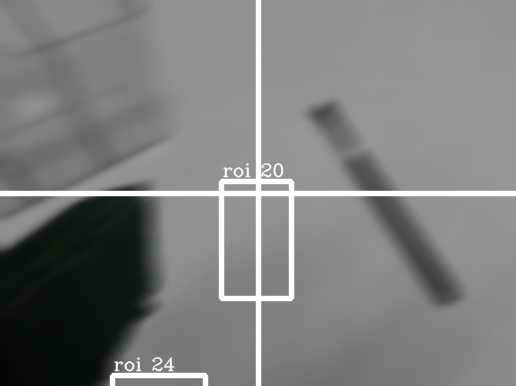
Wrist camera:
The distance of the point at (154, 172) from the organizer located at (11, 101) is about 3.2 inches.
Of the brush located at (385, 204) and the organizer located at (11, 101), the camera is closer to the organizer.
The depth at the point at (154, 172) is 11.0 inches.
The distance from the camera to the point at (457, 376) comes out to 8.2 inches.
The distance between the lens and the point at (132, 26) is 9.0 inches.
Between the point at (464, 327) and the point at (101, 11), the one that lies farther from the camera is the point at (101, 11).
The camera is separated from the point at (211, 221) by 10.2 inches.
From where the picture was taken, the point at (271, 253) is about 9.7 inches away.
